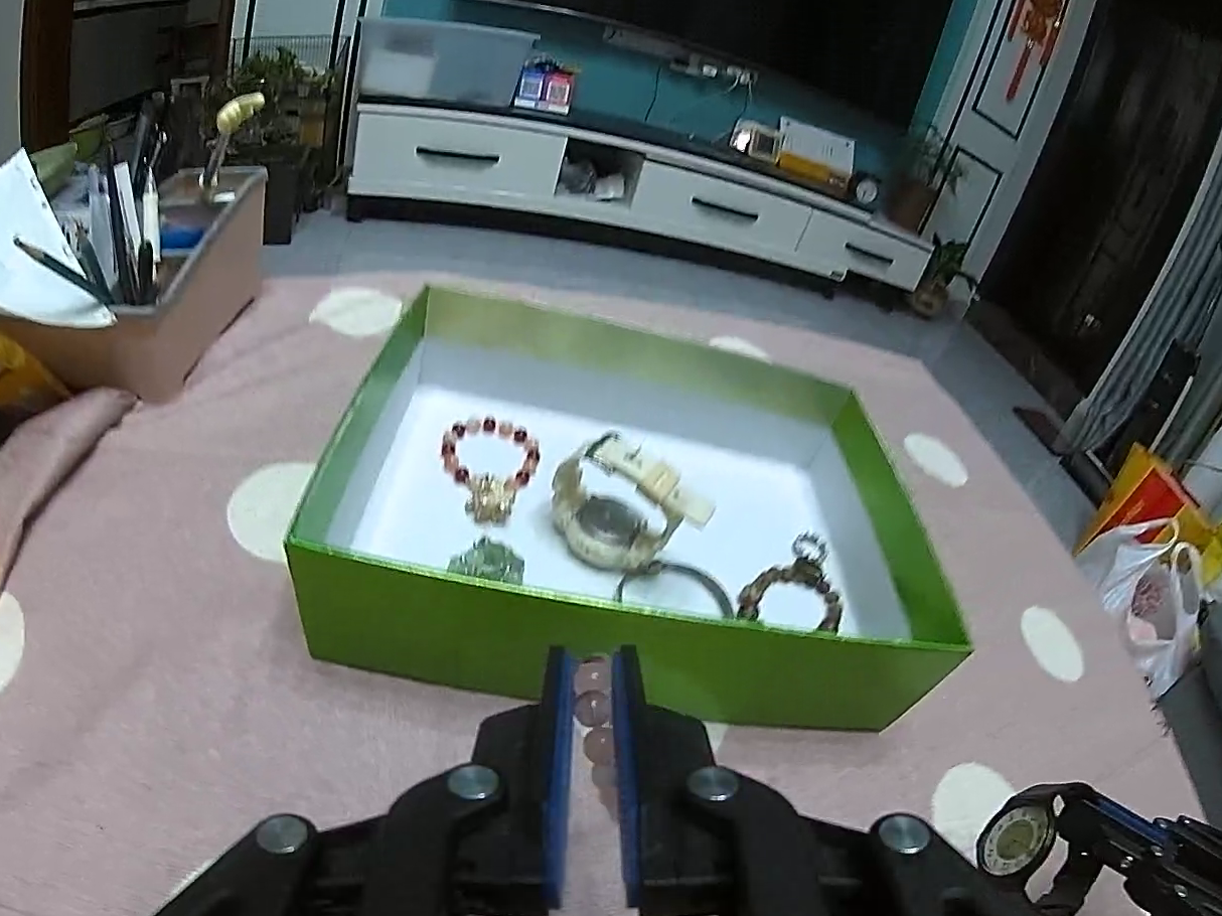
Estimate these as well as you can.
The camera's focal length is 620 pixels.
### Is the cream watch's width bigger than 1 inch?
Yep.

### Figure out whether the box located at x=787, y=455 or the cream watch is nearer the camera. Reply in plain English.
Pretty sure it's the cream watch.

